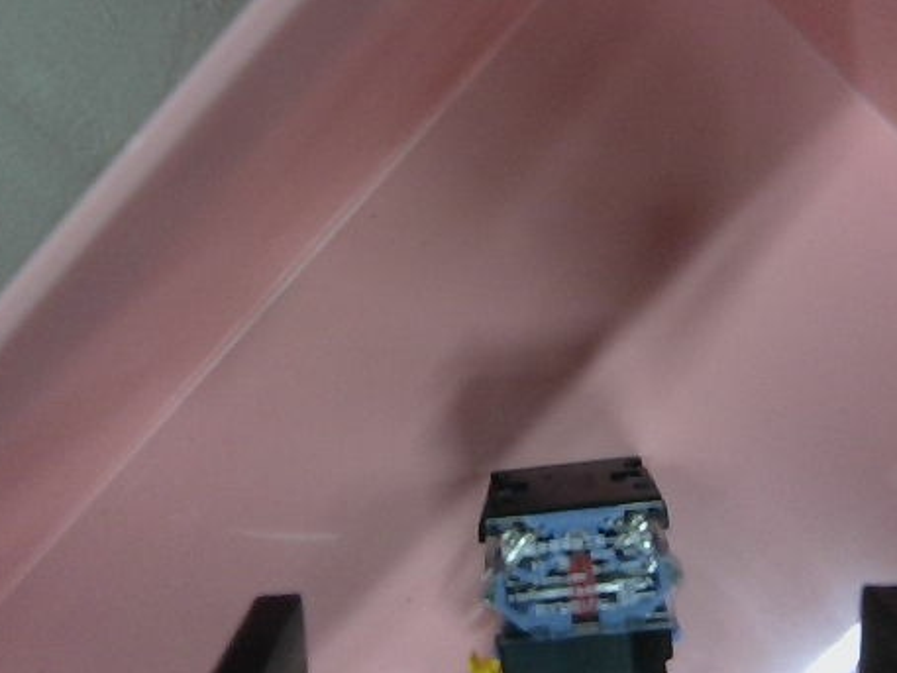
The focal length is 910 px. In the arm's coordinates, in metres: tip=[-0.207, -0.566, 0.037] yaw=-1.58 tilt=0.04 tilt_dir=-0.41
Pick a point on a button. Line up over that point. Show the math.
Button: pixel (578, 585)
Spot straight below the gripper: (573, 599)
Error right in the picture ≈ 0.001 m
Error up in the picture ≈ 0.003 m
Picture right, in the arm's axes = (cos(yaw), sin(yaw)) = (cos(-1.58), sin(-1.58)) = (-0.009, -1.000)
Picture up, in the arm's axes = (-sin(yaw), cos(yaw)) = (1.000, -0.009)
Move = error right × picture right + error up × picture up = 0.001 × (-0.009, -1.000) + 0.003 × (1.000, -0.009) = (0.003, -0.001) m
New position = tip + move = (-0.207, -0.566) + (0.003, -0.001) = (-0.204, -0.567) m
Distance to move = √(0.003² + (-0.001)²) = 0.003 m
Lined up before moving (within 0.02 m)? 0.003 < 0.02, so yes
